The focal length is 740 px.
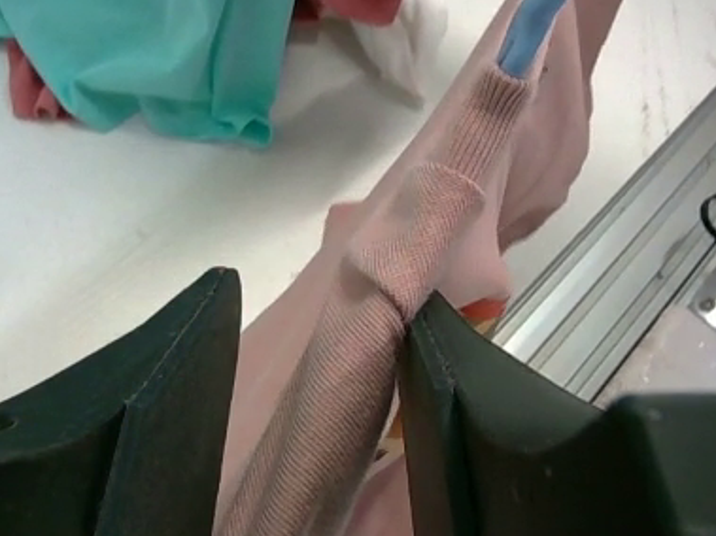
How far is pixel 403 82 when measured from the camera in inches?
22.45

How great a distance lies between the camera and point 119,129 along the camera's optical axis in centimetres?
53.0

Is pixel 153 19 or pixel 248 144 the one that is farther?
pixel 248 144

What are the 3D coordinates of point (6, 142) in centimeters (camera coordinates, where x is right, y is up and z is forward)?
(-24.9, 8.9, 51.0)

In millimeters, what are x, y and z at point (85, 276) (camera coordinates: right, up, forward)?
(-177, -5, 479)

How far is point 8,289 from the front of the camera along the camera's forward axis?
466mm

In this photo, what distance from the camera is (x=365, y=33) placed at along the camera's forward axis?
56.7 centimetres

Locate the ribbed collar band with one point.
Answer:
(359, 310)

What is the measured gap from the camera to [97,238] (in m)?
0.491

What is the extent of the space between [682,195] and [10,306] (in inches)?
19.88

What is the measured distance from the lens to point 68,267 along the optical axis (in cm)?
47.9

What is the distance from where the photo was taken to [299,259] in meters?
0.510

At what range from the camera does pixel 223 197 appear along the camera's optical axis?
52.1 cm

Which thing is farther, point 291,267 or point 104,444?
point 291,267

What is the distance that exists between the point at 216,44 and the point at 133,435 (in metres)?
0.438

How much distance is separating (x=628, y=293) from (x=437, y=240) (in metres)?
0.456

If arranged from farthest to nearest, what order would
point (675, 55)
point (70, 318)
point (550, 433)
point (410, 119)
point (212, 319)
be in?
point (675, 55) → point (410, 119) → point (70, 318) → point (212, 319) → point (550, 433)

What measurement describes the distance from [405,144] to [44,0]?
28.6cm
